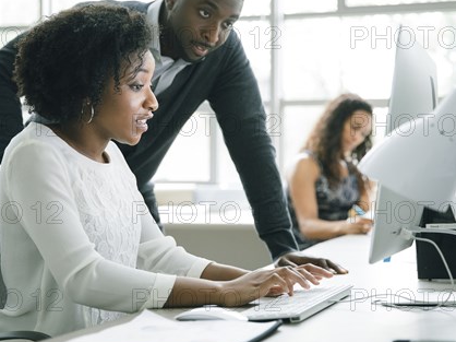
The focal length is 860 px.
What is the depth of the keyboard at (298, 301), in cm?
135.6
